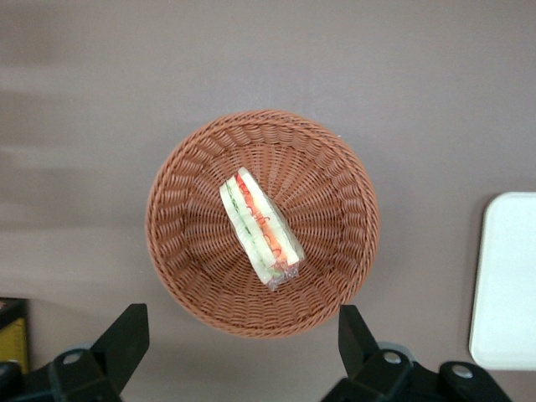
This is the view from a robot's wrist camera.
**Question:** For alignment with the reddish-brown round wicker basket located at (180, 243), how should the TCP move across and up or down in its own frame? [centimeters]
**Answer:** The sideways and vertical offset from the gripper's axis to the reddish-brown round wicker basket located at (180, 243) is 11.0 cm left and 4.7 cm down.

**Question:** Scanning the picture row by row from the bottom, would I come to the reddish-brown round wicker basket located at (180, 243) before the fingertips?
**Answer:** No.

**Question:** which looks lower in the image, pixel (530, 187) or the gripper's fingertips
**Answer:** In the image, the gripper's fingertips appear lower than pixel (530, 187).

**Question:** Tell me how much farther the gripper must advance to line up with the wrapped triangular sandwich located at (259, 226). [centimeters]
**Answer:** Counting only the direction the gripper points, the wrapped triangular sandwich located at (259, 226) is ahead of the jaw tips by 20.8 cm.

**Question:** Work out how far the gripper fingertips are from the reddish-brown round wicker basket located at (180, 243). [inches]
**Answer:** Measured at the fingertips, my distance to the reddish-brown round wicker basket located at (180, 243) is 12.1 in.

